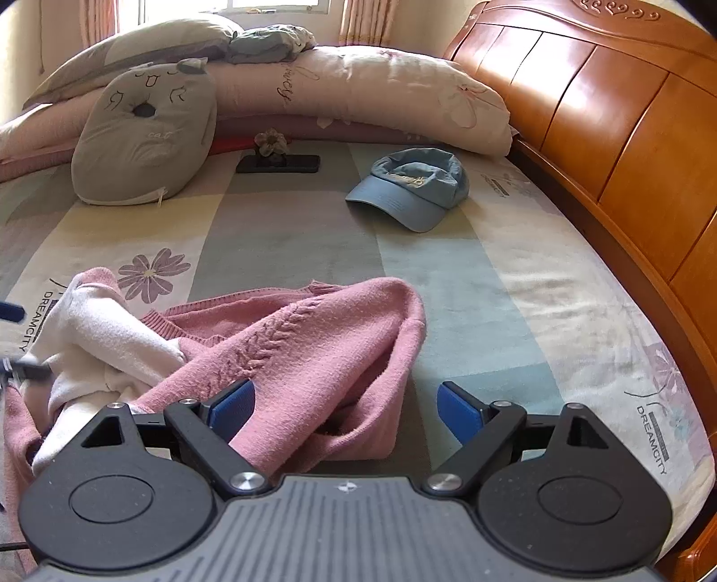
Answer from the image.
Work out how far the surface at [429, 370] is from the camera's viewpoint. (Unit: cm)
33.0 centimeters

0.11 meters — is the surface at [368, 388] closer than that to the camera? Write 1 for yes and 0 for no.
0

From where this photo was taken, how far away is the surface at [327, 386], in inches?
8.6 inches

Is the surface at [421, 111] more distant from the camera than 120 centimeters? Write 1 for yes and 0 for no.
0

